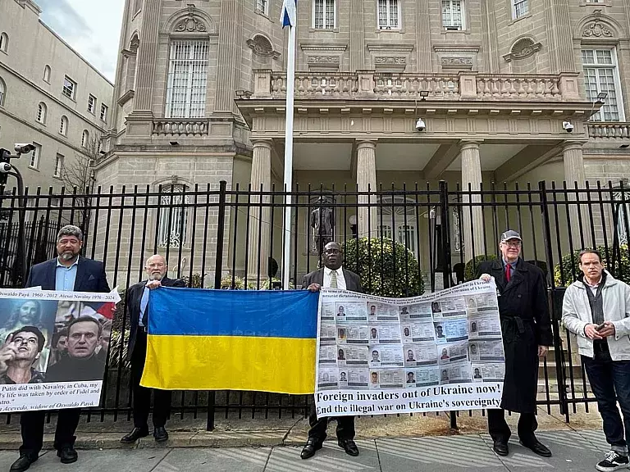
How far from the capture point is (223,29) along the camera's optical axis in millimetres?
19044

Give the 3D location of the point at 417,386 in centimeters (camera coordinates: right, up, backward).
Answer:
(109, -159, -405)

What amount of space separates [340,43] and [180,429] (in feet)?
65.5

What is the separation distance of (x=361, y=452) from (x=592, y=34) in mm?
22579

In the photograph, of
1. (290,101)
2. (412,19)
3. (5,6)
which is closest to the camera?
(290,101)

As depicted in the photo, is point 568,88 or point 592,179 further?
point 592,179

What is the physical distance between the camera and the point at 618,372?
3328 millimetres

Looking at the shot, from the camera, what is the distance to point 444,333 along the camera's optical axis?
162 inches

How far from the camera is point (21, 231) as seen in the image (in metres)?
5.18

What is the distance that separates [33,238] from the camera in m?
5.59

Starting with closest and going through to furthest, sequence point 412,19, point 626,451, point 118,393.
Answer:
point 626,451 → point 118,393 → point 412,19

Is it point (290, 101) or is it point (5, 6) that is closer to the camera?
point (290, 101)

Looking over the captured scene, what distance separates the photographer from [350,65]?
64.7 ft

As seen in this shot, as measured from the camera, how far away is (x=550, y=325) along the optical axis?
383 cm

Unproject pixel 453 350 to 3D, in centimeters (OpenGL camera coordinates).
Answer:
(149, -123, -407)

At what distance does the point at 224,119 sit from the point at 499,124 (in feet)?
37.9

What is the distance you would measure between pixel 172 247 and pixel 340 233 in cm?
697

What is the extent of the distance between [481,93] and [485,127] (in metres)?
1.25

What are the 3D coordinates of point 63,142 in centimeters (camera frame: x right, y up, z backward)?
(-1965, 740, -3252)

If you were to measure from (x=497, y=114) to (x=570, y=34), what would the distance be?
889 cm

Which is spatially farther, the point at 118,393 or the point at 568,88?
the point at 568,88

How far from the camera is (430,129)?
520 inches

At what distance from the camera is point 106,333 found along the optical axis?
4.28 meters
